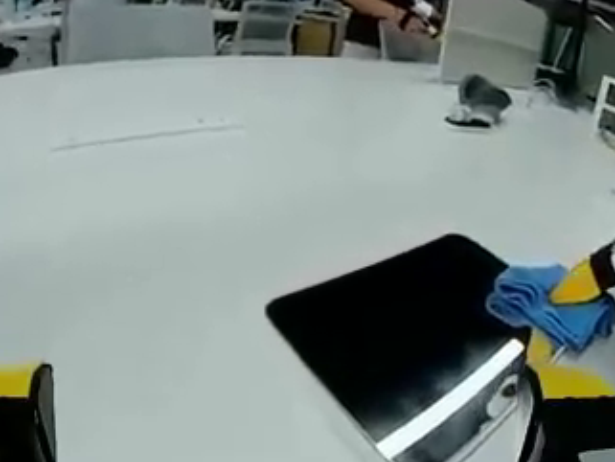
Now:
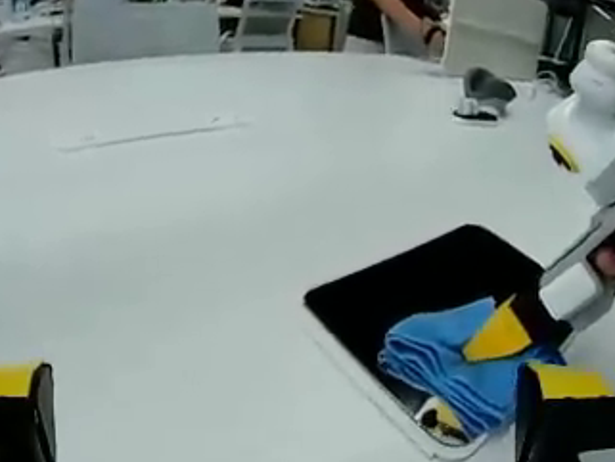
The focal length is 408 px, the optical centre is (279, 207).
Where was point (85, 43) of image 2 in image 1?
[81, 43]
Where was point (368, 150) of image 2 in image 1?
[357, 155]
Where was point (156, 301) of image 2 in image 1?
[127, 303]
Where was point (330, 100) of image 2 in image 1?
[322, 105]
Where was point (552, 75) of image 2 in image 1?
[550, 83]
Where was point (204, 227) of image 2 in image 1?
[182, 229]
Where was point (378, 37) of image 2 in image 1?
[375, 43]
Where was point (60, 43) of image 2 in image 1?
[58, 43]
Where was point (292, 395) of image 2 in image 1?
[257, 404]
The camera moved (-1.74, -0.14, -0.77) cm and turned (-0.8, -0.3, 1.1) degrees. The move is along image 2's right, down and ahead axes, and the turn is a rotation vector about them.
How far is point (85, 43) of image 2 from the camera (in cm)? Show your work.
Match in image 1: (81, 43)
Lens distortion: too large to triangulate
Depth by eye ≈ 108.6 cm
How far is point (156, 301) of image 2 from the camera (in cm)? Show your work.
Match in image 1: (127, 303)
Lens distortion: too large to triangulate
Depth by eye ≈ 29.1 cm
